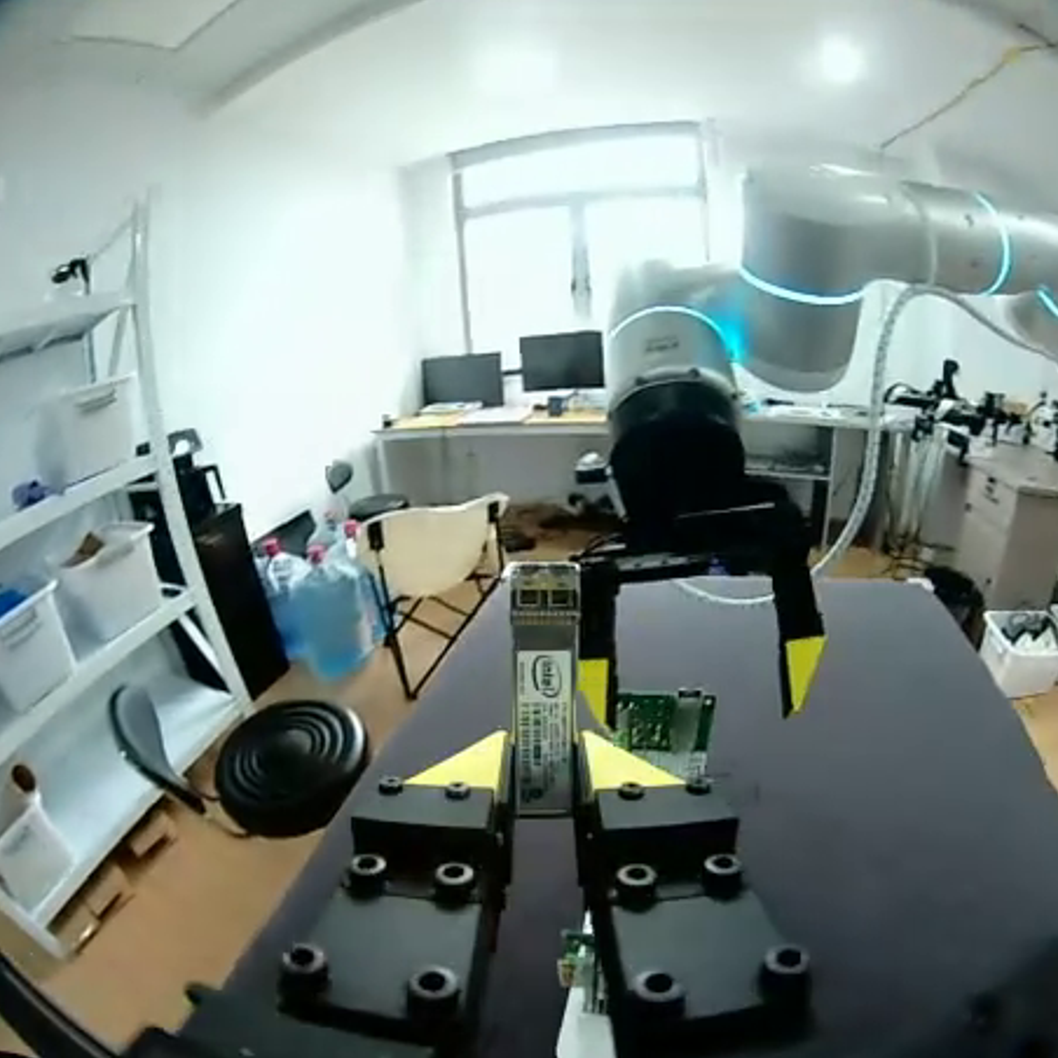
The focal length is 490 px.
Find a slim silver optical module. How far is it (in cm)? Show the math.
Pixel: (544, 712)
Opposite edges: (513, 689), (574, 689)
Apparent size = 574 - 513 = 61 px
True size ≈ 1.3 cm
Depth = focal length · true size / apparent size = 490 · 1.3 / 61 = 10.4 cm
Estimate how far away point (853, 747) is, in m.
0.373
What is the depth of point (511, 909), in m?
0.280
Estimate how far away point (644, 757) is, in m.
0.293
